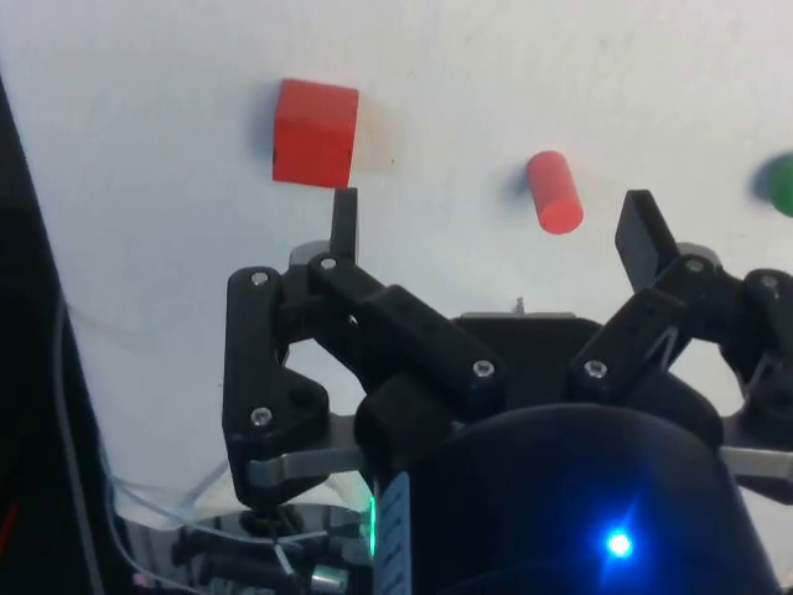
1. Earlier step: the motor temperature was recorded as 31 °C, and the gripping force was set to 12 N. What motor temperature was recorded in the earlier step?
31 °C
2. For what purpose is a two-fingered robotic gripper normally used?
It is normally used for grasping and moving objects.
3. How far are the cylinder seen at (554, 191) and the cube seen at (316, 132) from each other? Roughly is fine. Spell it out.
One hundred fifty-nine millimetres
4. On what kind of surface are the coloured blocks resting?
The coloured blocks are resting on a white surface.
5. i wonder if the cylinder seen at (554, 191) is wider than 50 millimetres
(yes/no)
No
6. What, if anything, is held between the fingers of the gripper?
The gripper is not holding anything.
